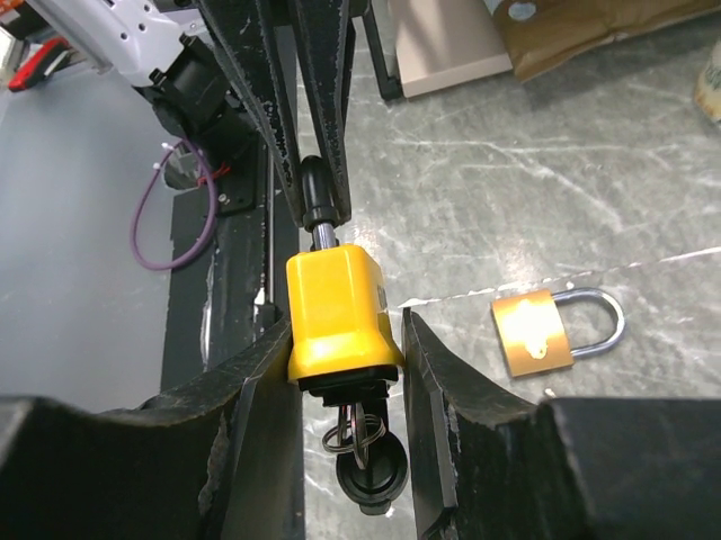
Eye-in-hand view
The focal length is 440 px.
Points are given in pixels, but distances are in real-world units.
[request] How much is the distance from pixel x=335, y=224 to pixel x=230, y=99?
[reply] 20.2 inches
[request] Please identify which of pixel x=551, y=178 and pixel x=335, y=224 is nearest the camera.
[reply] pixel x=335, y=224
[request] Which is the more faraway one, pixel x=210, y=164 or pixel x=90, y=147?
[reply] pixel x=90, y=147
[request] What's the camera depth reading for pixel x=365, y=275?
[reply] 4.7 inches
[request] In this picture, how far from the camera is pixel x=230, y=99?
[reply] 22.6 inches
